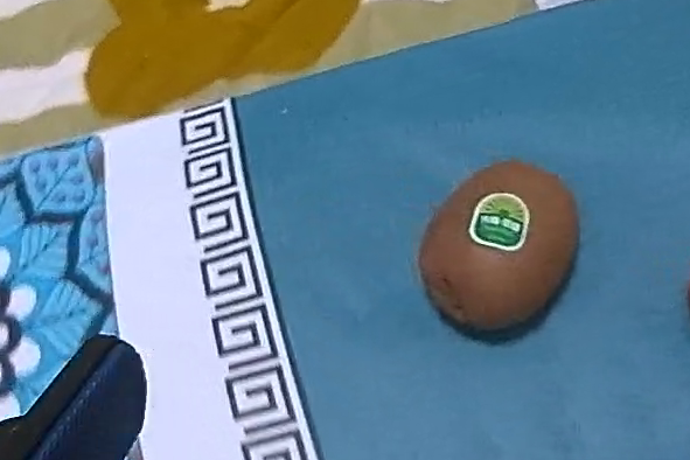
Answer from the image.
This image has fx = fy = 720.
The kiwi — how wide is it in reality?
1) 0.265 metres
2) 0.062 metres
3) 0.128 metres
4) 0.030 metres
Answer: 2) 0.062 metres
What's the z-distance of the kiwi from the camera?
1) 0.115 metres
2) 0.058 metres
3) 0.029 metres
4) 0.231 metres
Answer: 4) 0.231 metres
